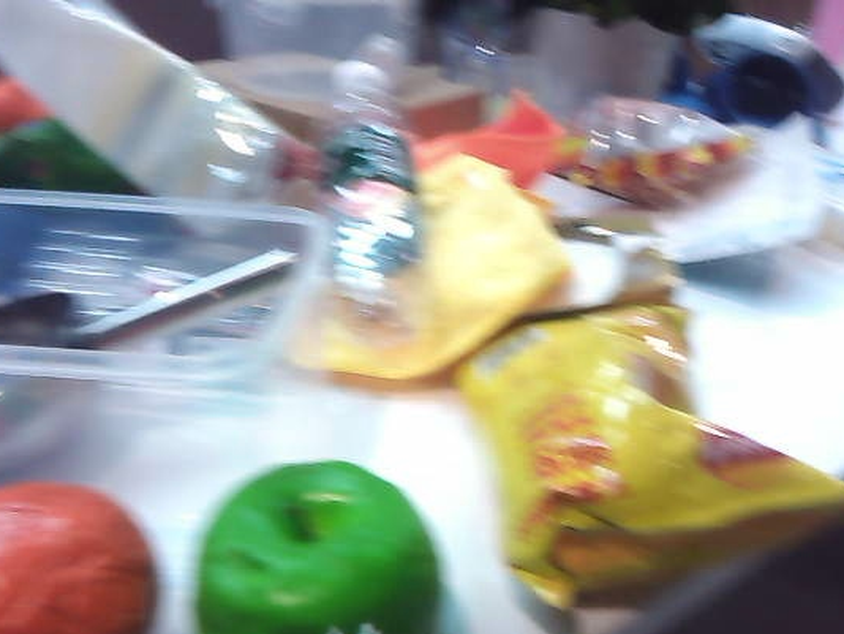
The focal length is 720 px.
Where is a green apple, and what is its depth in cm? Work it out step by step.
Location: (318, 554)
Endpoints: (195, 598), (443, 583)
Size in pixels = √((443 - 195)² + (598 - 583)²) = 248 px
True size ≈ 7.3 cm
Distance = focal length × true size / size in pixels = 720 × 7.3 / 248 = 21.2 cm
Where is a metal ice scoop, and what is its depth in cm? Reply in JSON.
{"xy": [143, 309], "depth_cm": 31.9}
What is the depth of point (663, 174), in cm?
59.8
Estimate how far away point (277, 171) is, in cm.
39.8
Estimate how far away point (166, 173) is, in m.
0.401
